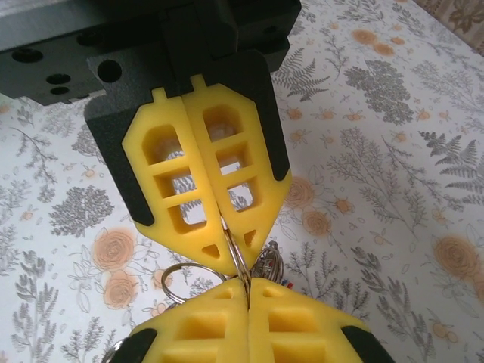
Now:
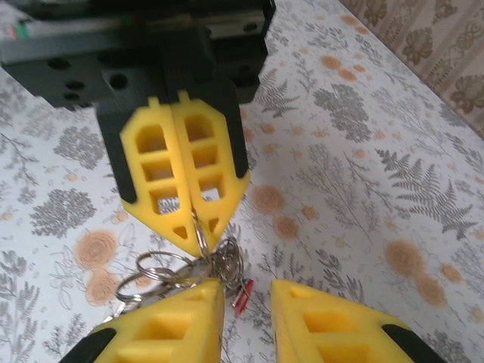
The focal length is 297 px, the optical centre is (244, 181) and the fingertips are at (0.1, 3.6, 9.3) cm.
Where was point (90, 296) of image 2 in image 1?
[108, 298]
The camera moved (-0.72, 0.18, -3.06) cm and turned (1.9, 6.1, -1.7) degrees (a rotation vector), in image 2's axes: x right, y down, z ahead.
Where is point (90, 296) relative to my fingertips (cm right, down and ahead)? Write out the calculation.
In image 1: (108, 298)
Lens distortion: small
Without the rotation = (108, 298) rotated by (-1.9, -6.1, 1.7) degrees = (61, 312)
Disparity in x = 61 − 90 = -29 px
Pixels from centre = 61 − 244 = -183 px
Depth = (focal length × move right − pixels from centre × move ahead) / disparity = (297 × (-0.72) − (-183) × (-3.06)) / (-29) = (-213.84 − 559.98) / (-29) = -773.82 / (-29) = 26.7 cm
Right of the camera ≈ -14.0 cm
Down from the camera ≈ 10.5 cm
Offset = (right, down, depth) − fingertips = (-14.0, 10.5, 26.7) − (0.1, 3.6, 9.3) = (-14.1, 6.9, 17.4) cm
Between the fingers? no
